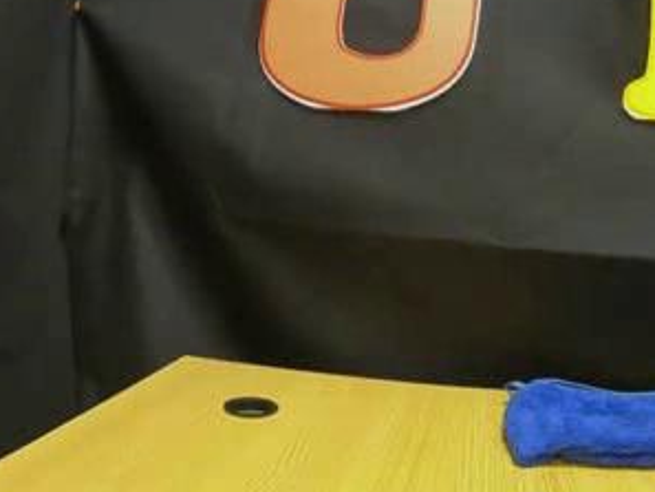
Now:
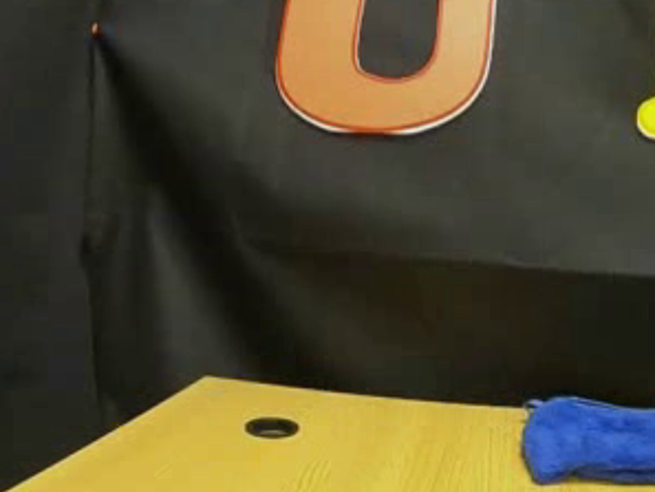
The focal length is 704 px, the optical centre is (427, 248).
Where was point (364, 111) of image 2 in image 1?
[348, 88]
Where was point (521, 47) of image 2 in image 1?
[507, 26]
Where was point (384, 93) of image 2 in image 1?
[369, 71]
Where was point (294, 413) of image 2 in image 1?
[273, 393]
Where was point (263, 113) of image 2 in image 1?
[246, 90]
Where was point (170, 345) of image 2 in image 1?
[148, 323]
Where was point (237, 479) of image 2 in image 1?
[215, 460]
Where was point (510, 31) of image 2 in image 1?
[496, 10]
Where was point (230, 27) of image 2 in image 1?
[214, 4]
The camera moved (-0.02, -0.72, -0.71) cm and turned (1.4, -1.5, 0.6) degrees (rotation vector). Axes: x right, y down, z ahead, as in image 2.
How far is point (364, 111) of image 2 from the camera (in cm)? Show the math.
Match in image 1: (348, 88)
Lens distortion: too large to triangulate
Depth ≈ 82.4 cm
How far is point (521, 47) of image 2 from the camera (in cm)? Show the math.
Match in image 1: (507, 26)
Lens distortion: too large to triangulate
Depth ≈ 78.5 cm
